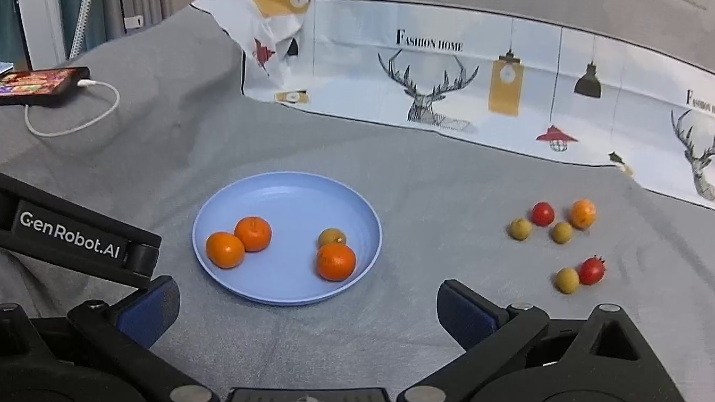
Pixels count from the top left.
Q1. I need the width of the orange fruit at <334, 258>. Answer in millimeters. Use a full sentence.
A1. To grasp the orange fruit at <334, 258>, the gripper must open about 38 mm.

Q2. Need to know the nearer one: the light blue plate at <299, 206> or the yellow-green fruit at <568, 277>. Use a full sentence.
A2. Between the light blue plate at <299, 206> and the yellow-green fruit at <568, 277>, the one closer to the camera is the yellow-green fruit.

